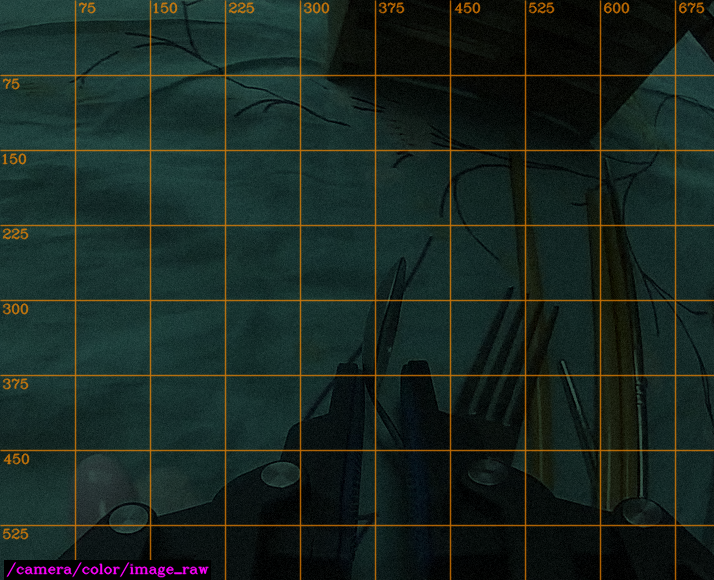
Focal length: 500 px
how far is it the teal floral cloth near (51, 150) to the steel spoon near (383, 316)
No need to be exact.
13cm

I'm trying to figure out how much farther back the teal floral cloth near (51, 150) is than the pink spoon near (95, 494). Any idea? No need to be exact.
4cm

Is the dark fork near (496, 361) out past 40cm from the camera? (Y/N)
N

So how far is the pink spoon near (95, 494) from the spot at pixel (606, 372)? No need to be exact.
18cm

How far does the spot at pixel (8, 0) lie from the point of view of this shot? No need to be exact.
18cm

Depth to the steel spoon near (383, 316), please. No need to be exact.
17cm

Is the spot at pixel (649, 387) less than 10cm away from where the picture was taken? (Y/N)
N

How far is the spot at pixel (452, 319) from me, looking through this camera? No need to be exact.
18cm

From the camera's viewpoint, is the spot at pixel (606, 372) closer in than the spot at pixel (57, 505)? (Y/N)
N

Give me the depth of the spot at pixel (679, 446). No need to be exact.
18cm

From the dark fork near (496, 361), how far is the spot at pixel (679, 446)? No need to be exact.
10cm

